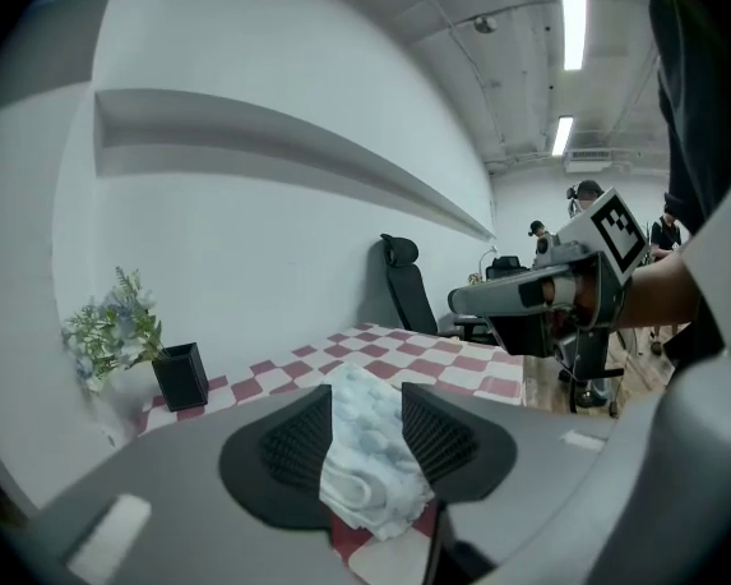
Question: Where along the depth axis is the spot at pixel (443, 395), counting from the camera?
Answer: about 3.1 inches

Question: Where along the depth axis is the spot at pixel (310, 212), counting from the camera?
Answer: about 26.9 inches

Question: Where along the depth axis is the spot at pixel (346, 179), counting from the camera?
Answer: about 31.7 inches

